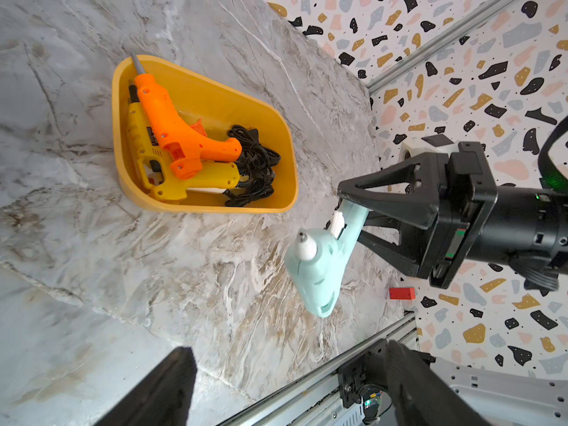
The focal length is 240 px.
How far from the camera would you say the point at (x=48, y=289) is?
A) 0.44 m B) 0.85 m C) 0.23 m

C

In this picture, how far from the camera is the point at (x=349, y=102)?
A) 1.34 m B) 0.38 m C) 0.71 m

C

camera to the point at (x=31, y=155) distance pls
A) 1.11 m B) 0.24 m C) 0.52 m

B

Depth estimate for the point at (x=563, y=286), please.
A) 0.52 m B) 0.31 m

A

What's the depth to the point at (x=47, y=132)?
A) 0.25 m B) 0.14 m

A

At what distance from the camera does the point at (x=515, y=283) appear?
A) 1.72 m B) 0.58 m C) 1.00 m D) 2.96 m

B

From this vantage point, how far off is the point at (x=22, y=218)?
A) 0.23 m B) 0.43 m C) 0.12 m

A

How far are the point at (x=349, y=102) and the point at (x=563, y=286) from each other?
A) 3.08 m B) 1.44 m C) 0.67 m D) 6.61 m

C

